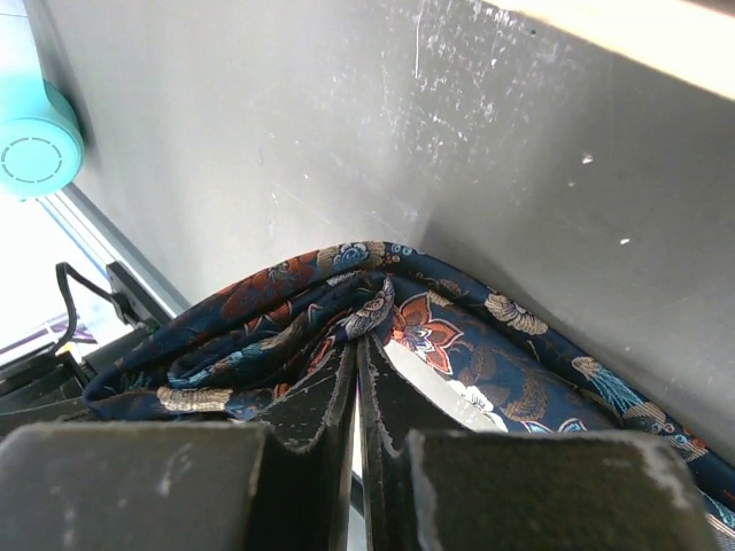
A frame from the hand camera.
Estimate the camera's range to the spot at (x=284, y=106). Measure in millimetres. 165
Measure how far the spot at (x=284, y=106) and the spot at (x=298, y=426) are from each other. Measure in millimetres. 128
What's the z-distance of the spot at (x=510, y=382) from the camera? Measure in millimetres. 125
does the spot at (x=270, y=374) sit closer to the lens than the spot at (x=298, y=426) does No.
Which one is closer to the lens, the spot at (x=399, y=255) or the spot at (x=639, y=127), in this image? spot at (x=639, y=127)
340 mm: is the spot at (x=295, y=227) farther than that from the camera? No.
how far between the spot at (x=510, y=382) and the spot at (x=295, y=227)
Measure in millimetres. 112
